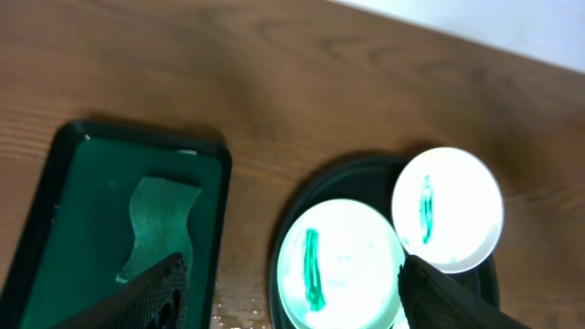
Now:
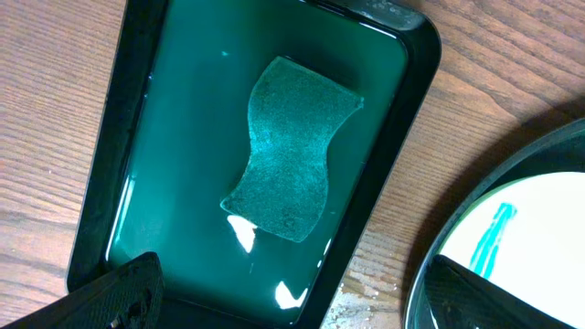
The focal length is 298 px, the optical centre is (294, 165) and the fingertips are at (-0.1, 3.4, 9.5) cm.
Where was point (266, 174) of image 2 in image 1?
[147, 247]
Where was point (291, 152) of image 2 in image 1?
[162, 229]
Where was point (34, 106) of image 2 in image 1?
out of view
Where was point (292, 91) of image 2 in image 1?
[156, 193]
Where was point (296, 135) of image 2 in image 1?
[163, 218]
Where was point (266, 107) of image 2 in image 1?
[141, 206]
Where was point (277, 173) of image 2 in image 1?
[155, 245]
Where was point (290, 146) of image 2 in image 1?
[160, 226]
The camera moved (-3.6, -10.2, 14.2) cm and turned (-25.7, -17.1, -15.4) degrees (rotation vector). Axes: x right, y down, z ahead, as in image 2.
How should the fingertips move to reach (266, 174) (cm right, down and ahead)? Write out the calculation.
Same point in image 1: (147, 247)
Lens distortion: small
Corrected for the turn = (147, 247) rotated by (25.7, 17.1, 15.4) degrees = (249, 83)
Shift in y = 83 − 174 = -91 px
Pixels from centre = 83 − 165 = -82 px
Depth = (focal length × move down − pixels from centre × move ahead) ÷ shift = (298 × (-10.2) − (-82) × 14.2) ÷ (-91) = (-3039.6 − (-1164.4)) ÷ (-91) = -1875.2 ÷ (-91) = 20.6 cm
Right of the camera = (x − centre x) × depth ÷ focal length = (266 − 294) × 20.6 ÷ 298 = -1.9 cm
Down from the camera = (y − centre y) × depth ÷ focal length = (174 − 165) × 20.6 ÷ 298 = 0.6 cm
Offset = (right, down, depth) − fingertips = (-1.9, 0.6, 20.6) − (-0.1, 3.4, 9.5) = (-1.8, -2.8, 11.1) cm
Is that point where the fingertips would close? no
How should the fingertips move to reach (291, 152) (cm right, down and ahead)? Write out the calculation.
Same point in image 1: (162, 229)
Lens distortion: small
Corrected for the turn = (162, 229) rotated by (25.7, 17.1, 15.4) degrees = (263, 70)
Shift in y = 70 − 152 = -82 px
Pixels from centre = 70 − 165 = -95 px
Depth = (focal length × move down − pixels from centre × move ahead) ÷ shift = (298 × (-10.2) − (-95) × 14.2) ÷ (-82) = (-3039.6 − (-1349)) ÷ (-82) = -1690.6 ÷ (-82) = 20.6 cm
Right of the camera = (x − centre x) × depth ÷ focal length = (291 − 294) × 20.6 ÷ 298 = -0.2 cm
Down from the camera = (y − centre y) × depth ÷ focal length = (152 − 165) × 20.6 ÷ 298 = -0.9 cm
Offset = (right, down, depth) − fingertips = (-0.2, -0.9, 20.6) − (-0.1, 3.4, 9.5) = (-0.1, -4.3, 11.1) cm
Is that point where the fingertips would close? no
